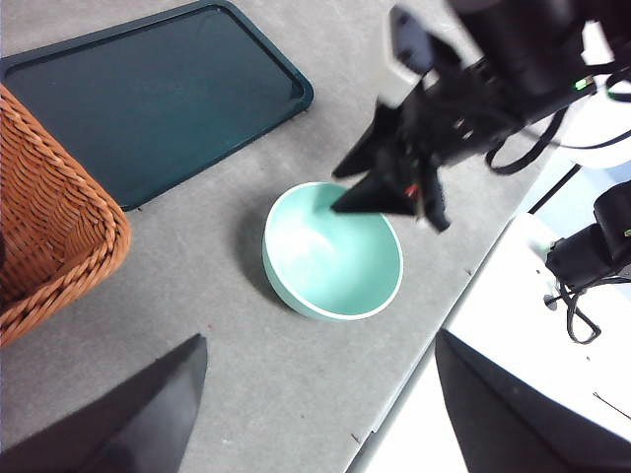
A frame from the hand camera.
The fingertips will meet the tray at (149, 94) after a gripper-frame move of 15.9 centimeters to the left, 5.0 centimeters up and 32.5 centimeters forward.
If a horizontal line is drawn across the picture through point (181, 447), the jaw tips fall above it.
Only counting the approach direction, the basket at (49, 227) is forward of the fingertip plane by 18.5 centimeters.
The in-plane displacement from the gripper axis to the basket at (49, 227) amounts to 18.7 centimeters to the left and 3.0 centimeters down.
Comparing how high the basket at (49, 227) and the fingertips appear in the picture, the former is higher.
